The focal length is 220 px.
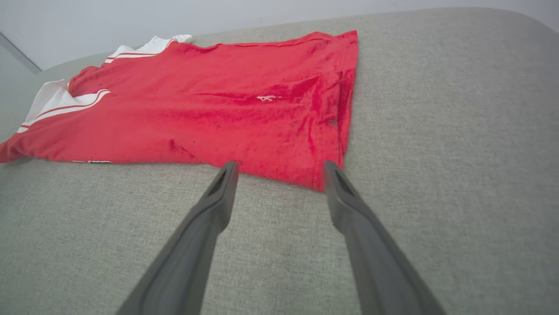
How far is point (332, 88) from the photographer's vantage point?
0.19 metres

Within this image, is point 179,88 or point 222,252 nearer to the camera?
point 222,252

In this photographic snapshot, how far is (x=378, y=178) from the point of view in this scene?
0.519 feet

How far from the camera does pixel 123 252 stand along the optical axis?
166 mm

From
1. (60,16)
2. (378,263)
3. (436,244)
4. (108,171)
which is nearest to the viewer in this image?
(378,263)

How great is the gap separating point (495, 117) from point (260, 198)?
8.04 inches

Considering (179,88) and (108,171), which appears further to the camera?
(179,88)

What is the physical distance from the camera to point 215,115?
21.4 cm

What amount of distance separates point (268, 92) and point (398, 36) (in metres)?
0.19

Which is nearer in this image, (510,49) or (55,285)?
(55,285)

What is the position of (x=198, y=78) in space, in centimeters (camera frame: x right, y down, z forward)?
(-10.3, -10.0, 27.3)

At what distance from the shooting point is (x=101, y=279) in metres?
0.16

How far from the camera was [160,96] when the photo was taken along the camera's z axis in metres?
0.25

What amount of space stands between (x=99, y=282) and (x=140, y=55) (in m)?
0.34

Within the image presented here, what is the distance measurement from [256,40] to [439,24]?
252 mm

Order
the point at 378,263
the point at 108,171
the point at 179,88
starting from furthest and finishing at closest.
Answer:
the point at 179,88
the point at 108,171
the point at 378,263

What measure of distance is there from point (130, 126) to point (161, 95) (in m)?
0.05

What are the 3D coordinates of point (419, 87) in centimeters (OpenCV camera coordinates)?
(13.4, -6.6, 20.1)

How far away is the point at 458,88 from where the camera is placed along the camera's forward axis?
0.634 feet

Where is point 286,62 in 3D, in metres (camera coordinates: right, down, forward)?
(0.009, -0.113, 0.258)

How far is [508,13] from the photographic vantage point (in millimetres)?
263

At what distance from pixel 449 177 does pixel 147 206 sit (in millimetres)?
239

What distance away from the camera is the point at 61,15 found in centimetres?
60.3
